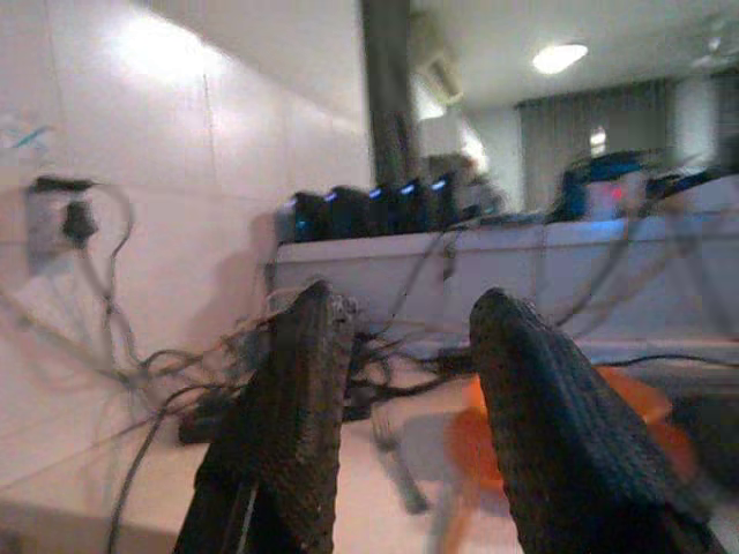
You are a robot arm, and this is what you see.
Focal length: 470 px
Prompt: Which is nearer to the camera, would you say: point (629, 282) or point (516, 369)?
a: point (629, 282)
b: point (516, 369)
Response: b

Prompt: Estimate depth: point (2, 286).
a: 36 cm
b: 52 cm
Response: b

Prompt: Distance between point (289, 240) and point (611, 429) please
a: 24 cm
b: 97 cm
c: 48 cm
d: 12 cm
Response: b

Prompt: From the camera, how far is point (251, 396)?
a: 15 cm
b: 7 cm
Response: b

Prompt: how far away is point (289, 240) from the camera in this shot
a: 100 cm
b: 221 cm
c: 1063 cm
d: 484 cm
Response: a

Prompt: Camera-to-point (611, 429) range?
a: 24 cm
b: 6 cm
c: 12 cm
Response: b

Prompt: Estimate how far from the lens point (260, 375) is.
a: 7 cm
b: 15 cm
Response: a

